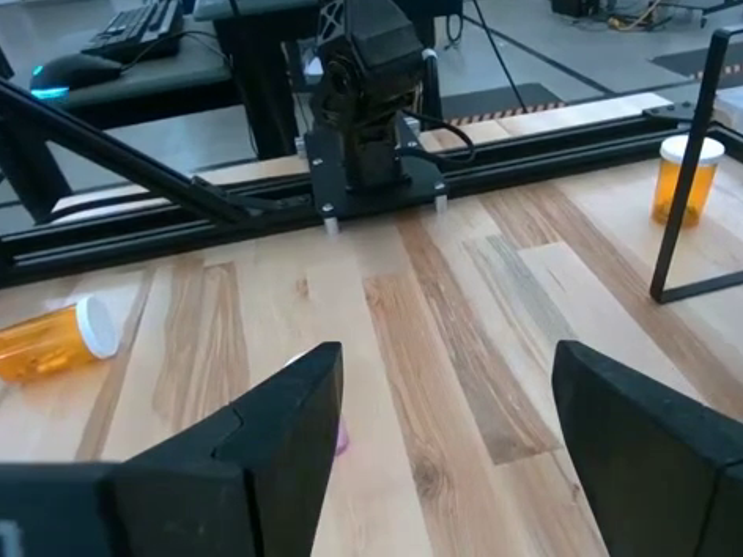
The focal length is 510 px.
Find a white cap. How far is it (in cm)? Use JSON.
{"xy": [98, 329], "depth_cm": 36.0}
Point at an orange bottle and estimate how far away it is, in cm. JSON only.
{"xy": [62, 339], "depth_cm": 34.8}
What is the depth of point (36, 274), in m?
0.455
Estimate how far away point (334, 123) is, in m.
0.451
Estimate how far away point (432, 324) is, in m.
0.367
